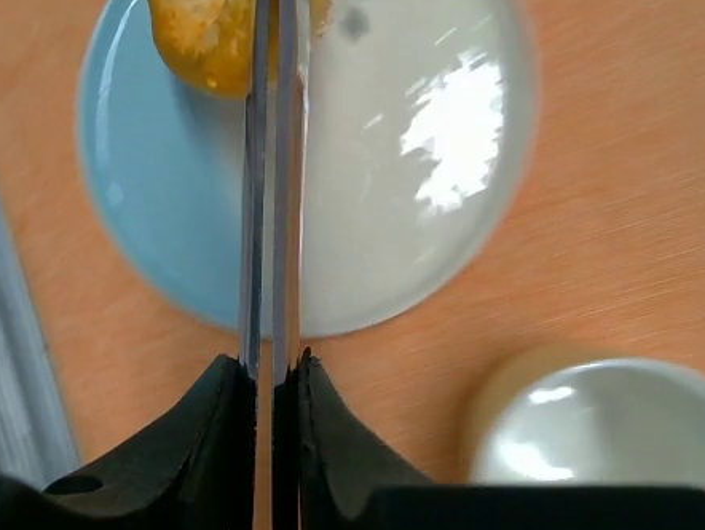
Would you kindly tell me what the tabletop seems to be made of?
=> It seems to be made of wood or a wood-grain material.
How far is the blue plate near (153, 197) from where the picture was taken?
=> Its depth is about 29.4 cm.
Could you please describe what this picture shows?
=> A gripper with long, thin metal jaws reaches over a shiny plate that looks part blue and part white, with a yellow-orange item on it, while a white round container stands nearby on a wood-grain surface.
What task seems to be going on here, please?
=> The gripper seems to be picking up or placing a yellow-orange item at the plate.
